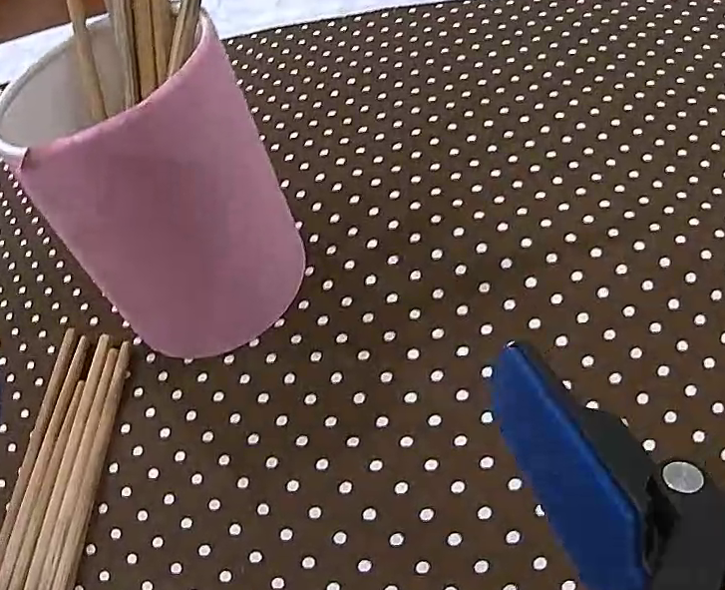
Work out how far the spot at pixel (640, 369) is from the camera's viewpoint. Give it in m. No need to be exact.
0.19 metres.

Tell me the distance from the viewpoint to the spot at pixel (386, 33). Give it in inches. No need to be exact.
13 inches.

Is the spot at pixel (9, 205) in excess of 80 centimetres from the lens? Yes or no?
No.

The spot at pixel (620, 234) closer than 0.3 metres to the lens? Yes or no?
Yes.

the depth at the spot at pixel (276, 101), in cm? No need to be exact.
32 centimetres.

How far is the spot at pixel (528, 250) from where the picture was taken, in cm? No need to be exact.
23 centimetres.

